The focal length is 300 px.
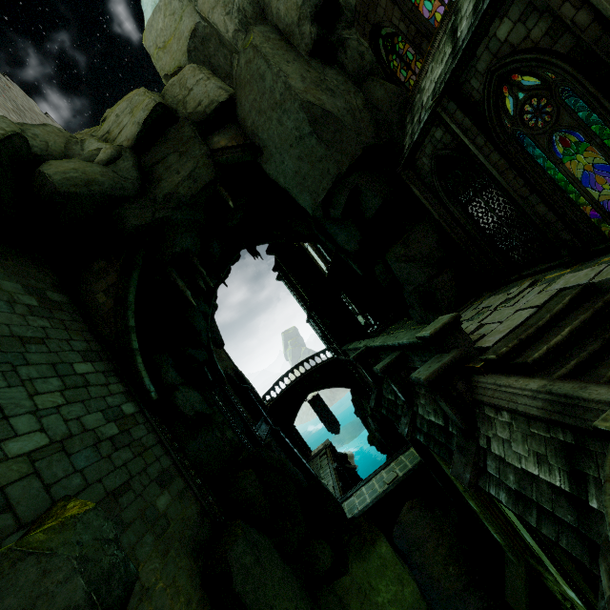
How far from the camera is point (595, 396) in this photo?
4047 millimetres

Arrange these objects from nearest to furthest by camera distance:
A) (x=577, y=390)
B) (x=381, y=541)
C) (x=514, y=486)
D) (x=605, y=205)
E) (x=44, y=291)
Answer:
(x=577, y=390) → (x=514, y=486) → (x=44, y=291) → (x=381, y=541) → (x=605, y=205)

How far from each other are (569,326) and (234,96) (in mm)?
14020

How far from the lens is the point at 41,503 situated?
20.0ft

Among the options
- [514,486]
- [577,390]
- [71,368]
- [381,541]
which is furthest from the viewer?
[381,541]

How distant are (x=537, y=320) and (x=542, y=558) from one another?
5.41m

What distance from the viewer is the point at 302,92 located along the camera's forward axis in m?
10.9

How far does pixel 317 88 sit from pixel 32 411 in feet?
43.3

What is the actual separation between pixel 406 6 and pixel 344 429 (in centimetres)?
7053

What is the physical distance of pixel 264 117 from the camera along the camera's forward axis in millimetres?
12062

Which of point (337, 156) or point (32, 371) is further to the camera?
point (337, 156)

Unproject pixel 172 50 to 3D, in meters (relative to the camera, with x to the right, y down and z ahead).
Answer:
(-6.27, -12.02, 14.38)

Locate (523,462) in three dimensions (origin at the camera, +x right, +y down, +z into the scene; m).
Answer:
(3.87, 2.79, 5.39)

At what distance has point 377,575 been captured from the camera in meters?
11.5

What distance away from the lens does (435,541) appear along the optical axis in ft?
62.1

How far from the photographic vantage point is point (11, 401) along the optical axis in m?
6.91

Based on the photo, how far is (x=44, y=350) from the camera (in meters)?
8.78

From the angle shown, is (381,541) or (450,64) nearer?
(450,64)

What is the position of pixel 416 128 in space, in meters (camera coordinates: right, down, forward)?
(3.74, -5.95, 10.27)

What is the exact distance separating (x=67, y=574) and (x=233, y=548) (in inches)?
251

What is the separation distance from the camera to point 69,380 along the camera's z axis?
8.88 meters

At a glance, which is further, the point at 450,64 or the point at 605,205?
the point at 605,205

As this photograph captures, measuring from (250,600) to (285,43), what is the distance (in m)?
18.4
